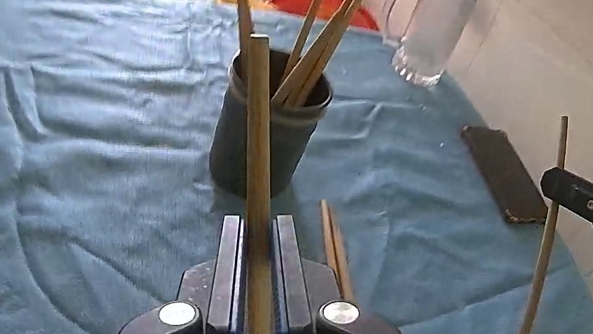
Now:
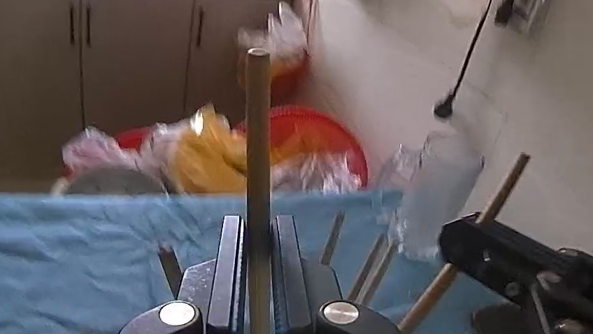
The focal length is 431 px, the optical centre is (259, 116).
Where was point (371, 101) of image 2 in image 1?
out of view
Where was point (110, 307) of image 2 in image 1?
[149, 53]
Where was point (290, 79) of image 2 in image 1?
out of view
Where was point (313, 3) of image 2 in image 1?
out of view
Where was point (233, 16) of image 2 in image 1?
out of view
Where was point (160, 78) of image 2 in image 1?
out of view
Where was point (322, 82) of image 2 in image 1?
out of view
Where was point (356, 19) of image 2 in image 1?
out of view
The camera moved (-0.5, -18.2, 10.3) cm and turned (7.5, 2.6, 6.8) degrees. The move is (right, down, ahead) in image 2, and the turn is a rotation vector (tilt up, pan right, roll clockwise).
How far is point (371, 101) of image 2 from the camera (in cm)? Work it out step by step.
Same point in image 1: out of view, so can't triangulate
Depth by eye ≈ 98.3 cm
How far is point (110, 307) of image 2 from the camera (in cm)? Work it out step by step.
Same point in image 1: (149, 53)
Lens distortion: too large to triangulate
Depth by eye ≈ 38.0 cm
